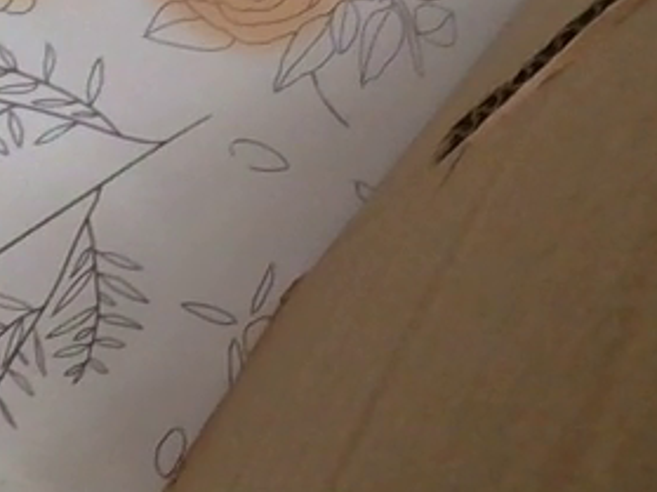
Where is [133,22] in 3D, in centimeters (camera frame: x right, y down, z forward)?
(-3.5, -3.9, 16.8)

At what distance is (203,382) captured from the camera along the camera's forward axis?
15.3 cm

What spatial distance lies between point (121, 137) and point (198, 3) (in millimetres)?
31

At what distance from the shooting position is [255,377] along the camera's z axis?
0.486ft

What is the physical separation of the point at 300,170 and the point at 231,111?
0.053ft

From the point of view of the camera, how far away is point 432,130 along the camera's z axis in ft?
0.572

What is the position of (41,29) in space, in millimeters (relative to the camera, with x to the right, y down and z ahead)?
(-50, -37, 162)

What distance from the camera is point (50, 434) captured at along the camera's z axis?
0.143m

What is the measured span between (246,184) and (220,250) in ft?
0.044

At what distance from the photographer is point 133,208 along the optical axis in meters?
0.158

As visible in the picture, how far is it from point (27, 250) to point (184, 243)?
0.026 m

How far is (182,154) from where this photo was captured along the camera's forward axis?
0.538 feet

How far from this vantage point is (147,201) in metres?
0.159

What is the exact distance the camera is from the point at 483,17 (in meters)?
0.194

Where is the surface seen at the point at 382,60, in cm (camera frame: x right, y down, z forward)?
(1.0, -3.5, 18.3)

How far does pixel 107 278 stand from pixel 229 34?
5.2 centimetres

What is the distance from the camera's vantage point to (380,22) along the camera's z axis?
185mm
